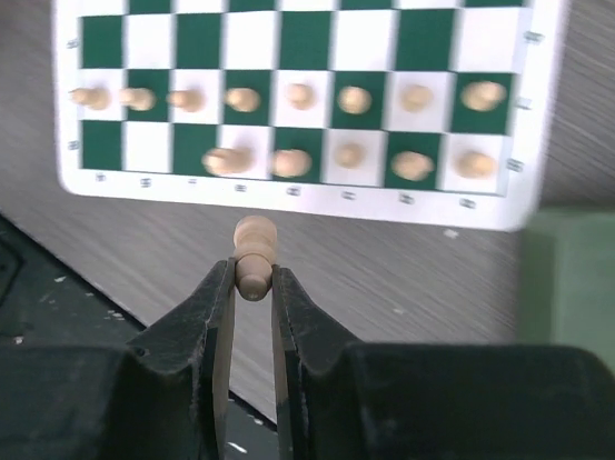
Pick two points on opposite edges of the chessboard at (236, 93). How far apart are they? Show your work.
Real span ≈ 33.6 cm
Edge pixels: (56, 93), (554, 93)
Apparent span = 554 - 56 = 498 px
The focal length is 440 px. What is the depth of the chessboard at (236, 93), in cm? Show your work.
Depth = focal length · real span / apparent span = 440 · 33.6 / 498 = 29.7 cm
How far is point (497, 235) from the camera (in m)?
0.273
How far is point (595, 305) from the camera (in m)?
0.265
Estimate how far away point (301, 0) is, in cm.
27.6
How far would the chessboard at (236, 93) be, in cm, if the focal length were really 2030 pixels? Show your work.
Depth = focal length · real span / apparent span = 2030 · 33.6 / 498 = 137.0 cm
